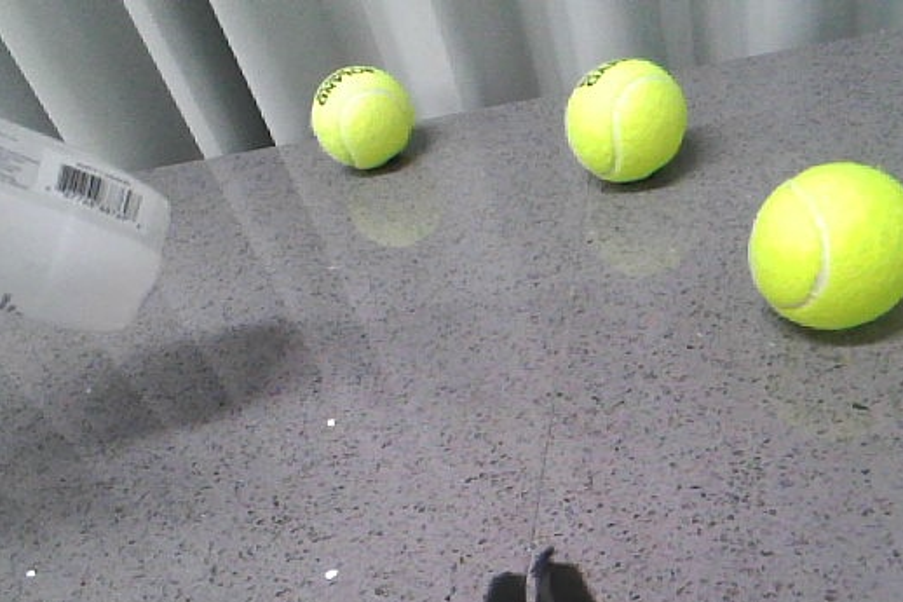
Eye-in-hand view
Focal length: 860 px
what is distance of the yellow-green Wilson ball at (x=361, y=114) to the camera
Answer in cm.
roughly 56.2 cm
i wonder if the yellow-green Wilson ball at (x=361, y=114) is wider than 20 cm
no
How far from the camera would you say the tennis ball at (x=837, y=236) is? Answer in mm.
roughly 327 mm
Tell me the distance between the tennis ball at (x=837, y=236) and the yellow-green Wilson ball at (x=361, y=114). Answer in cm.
roughly 34.7 cm
